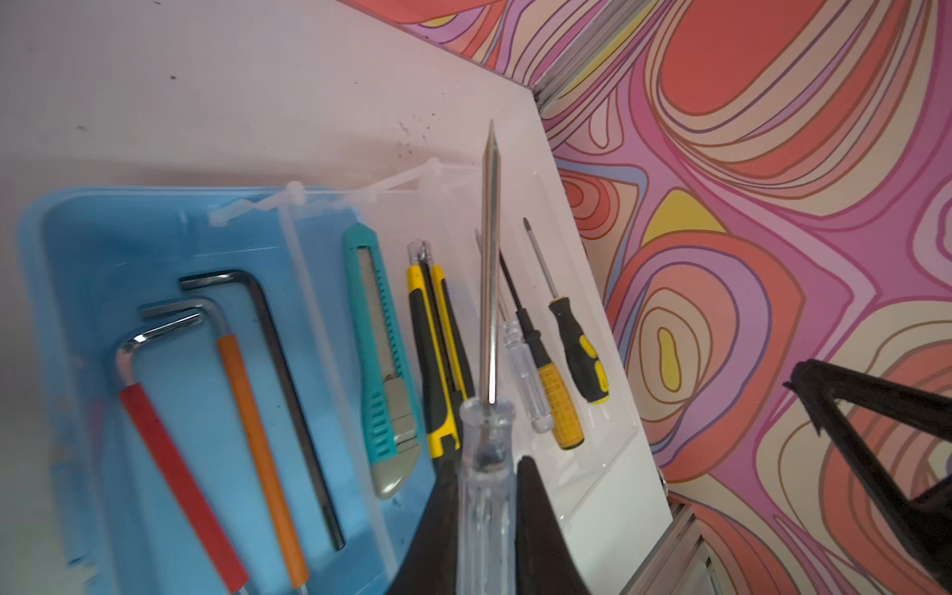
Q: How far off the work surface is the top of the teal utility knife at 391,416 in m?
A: 0.093
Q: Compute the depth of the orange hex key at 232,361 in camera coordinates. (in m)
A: 0.225
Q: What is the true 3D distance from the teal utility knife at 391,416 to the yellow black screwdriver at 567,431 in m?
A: 0.120
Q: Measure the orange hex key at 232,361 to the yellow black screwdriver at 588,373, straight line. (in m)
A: 0.256
